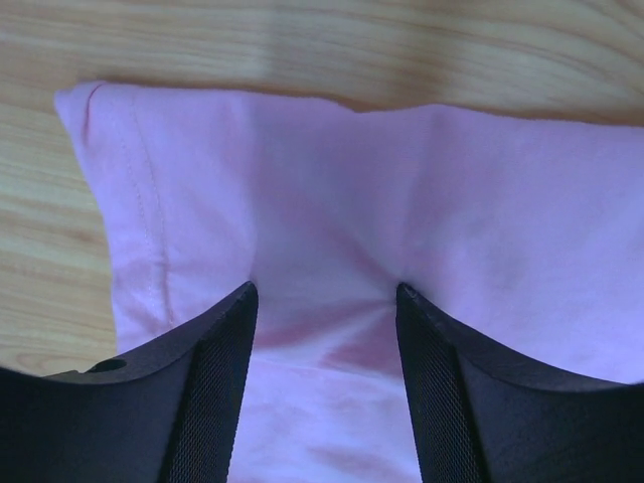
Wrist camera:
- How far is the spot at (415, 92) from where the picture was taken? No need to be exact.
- 12 cm
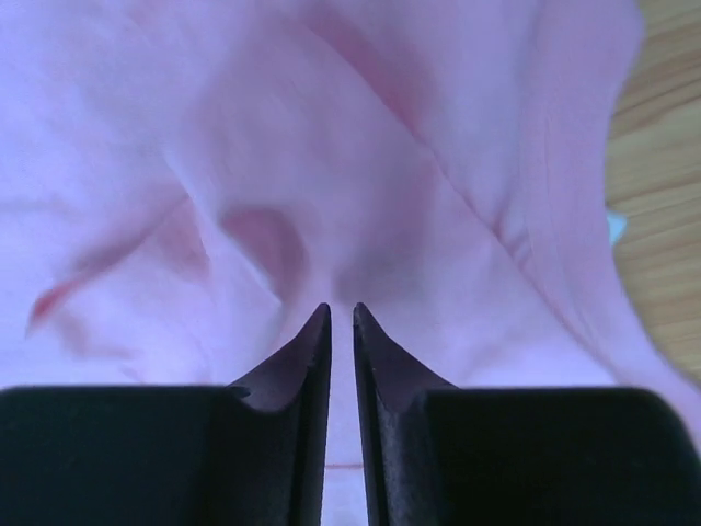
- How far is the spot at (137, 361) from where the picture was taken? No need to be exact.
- 18 cm
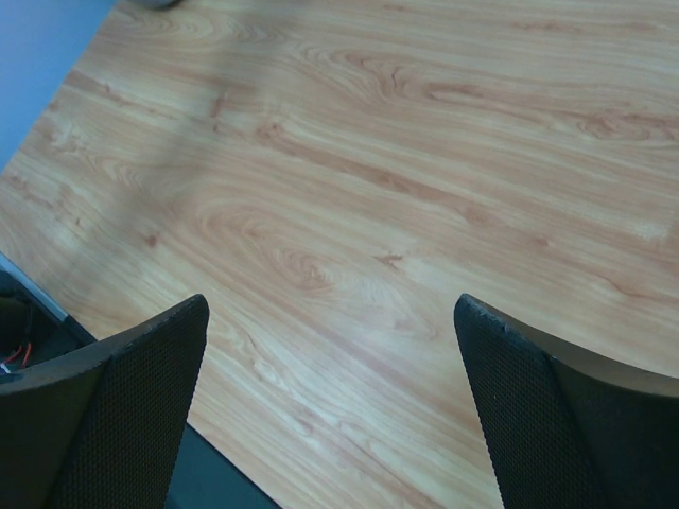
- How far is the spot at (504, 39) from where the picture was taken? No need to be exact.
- 35 cm
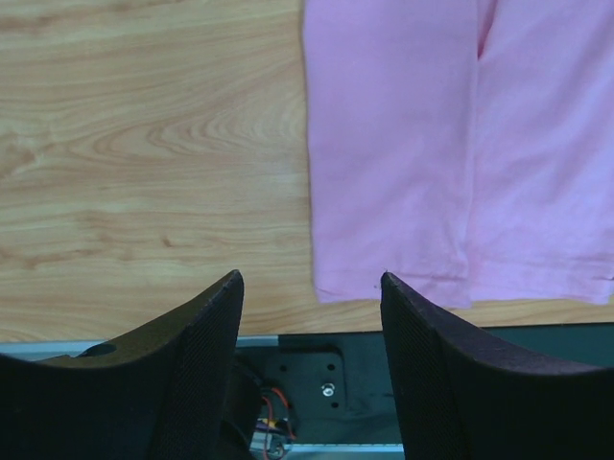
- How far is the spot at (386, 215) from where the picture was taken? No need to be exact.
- 27 cm
